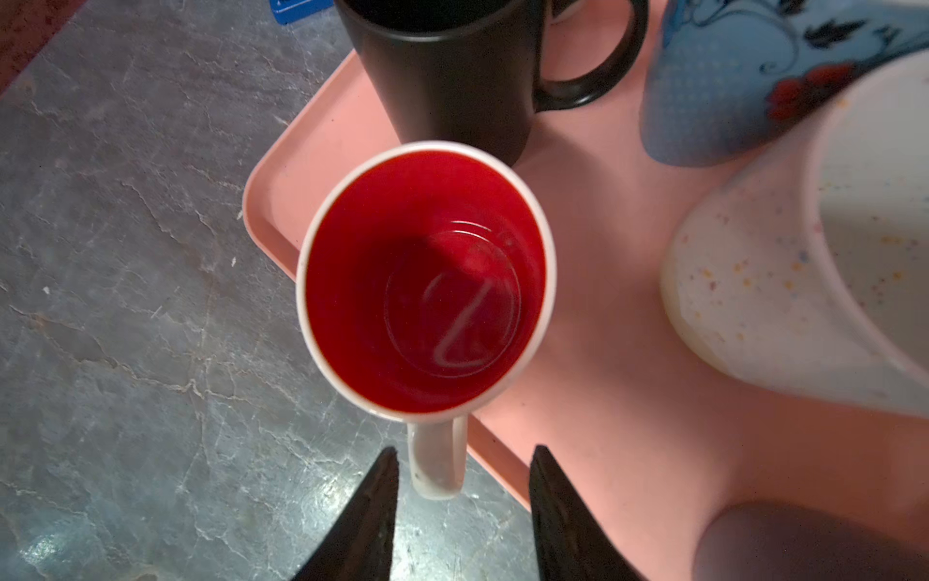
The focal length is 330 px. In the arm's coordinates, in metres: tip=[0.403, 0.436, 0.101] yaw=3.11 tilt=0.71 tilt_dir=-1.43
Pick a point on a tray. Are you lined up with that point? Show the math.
Tray: pixel (669, 440)
Where the gripper would land if lowered vertically: (459, 458)
Offset right in the image ≈ 0.094 m
Offset up in the image ≈ -0.007 m (as if seen from straight overhead; perspective puts the point's pixel above the landing spot)
Image right, in the arm's axes = (cos(yaw), sin(yaw)) = (cos(3.11), sin(3.11)) = (-1.000, 0.032)
Image up, in the arm's axes = (-sin(yaw), cos(yaw)) = (-0.032, -1.000)
Move = offset right × image right + offset up × image up = 0.094 × (-1.000, 0.032) + (-0.007) × (-0.032, -1.000) = (-0.094, 0.010) m
Target = tip + move = (0.403, 0.436) + (-0.094, 0.010) = (0.309, 0.446) m
Distance to move = √((-0.094)² + 0.010²) = 0.095 m
Lined up (within 0.02 m)? 0.095 ≥ 0.02, so no
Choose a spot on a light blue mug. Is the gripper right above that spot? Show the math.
Light blue mug: pixel (753, 61)
Where the gripper would land if lowered vertically: (459, 458)
Offset right in the image ≈ 0.097 m
Offset up in the image ≈ 0.115 m
Image right, in the arm's axes = (cos(yaw), sin(yaw)) = (cos(3.11), sin(3.11)) = (-1.000, 0.032)
Image up, in the arm's axes = (-sin(yaw), cos(yaw)) = (-0.032, -1.000)
Move = offset right × image right + offset up × image up = 0.097 × (-1.000, 0.032) + 0.115 × (-0.032, -1.000) = (-0.101, -0.112) m
Target = tip + move = (0.403, 0.436) + (-0.101, -0.112) = (0.302, 0.324) m
Distance to move = √((-0.101)² + (-0.112)²) = 0.151 m
Lined up (within 0.02 m)? 0.151 ≥ 0.02, so no
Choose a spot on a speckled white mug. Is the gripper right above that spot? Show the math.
Speckled white mug: pixel (795, 273)
Where the gripper would land if lowered vertically: (459, 458)
Offset right in the image ≈ 0.091 m
Offset up in the image ≈ 0.049 m
Image right, in the arm's axes = (cos(yaw), sin(yaw)) = (cos(3.11), sin(3.11)) = (-1.000, 0.032)
Image up, in the arm's axes = (-sin(yaw), cos(yaw)) = (-0.032, -1.000)
Move = offset right × image right + offset up × image up = 0.091 × (-1.000, 0.032) + 0.049 × (-0.032, -1.000) = (-0.093, -0.046) m
Target = tip + move = (0.403, 0.436) + (-0.093, -0.046) = (0.310, 0.390) m
Distance to move = √((-0.093)² + (-0.046)²) = 0.104 m
Lined up (within 0.02 m)? 0.104 ≥ 0.02, so no
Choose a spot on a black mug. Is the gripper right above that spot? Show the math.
Black mug: pixel (450, 55)
Where the gripper would land if lowered vertically: (459, 458)
Offset right in the image ≈ 0.001 m
Offset up in the image ≈ 0.117 m
Image right, in the arm's axes = (cos(yaw), sin(yaw)) = (cos(3.11), sin(3.11)) = (-1.000, 0.032)
Image up, in the arm's axes = (-sin(yaw), cos(yaw)) = (-0.032, -1.000)
Move = offset right × image right + offset up × image up = 0.001 × (-1.000, 0.032) + 0.117 × (-0.032, -1.000) = (-0.005, -0.117) m
Target = tip + move = (0.403, 0.436) + (-0.005, -0.117) = (0.398, 0.319) m
Distance to move = √((-0.005)² + (-0.117)²) = 0.117 m
Lined up (within 0.02 m)? 0.117 ≥ 0.02, so no
